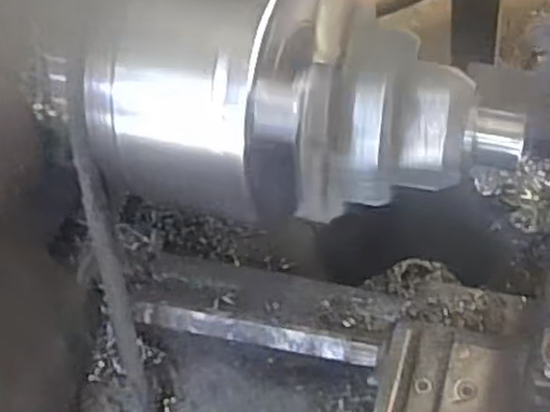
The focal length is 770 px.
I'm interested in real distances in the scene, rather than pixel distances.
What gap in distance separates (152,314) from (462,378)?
28.6cm

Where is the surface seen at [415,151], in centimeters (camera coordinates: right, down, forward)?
(10.8, -4.2, 58.5)

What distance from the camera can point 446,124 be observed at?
576mm

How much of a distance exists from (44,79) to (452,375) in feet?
1.262

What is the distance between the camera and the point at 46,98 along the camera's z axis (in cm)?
62.5

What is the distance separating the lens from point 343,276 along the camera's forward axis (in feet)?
3.392

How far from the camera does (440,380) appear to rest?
0.636 m

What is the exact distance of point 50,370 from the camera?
0.743m

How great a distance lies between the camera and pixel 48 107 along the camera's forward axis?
0.628m

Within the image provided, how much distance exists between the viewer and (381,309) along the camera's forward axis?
0.710m

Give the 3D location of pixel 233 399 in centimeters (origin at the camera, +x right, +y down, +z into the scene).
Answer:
(-3.6, 18.8, 76.7)

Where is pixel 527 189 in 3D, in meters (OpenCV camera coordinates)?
(0.235, -0.016, 0.688)

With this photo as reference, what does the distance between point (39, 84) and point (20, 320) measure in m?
0.198

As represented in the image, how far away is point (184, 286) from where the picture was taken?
755mm

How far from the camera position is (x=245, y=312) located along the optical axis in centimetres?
72.0

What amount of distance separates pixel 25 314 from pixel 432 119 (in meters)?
0.371
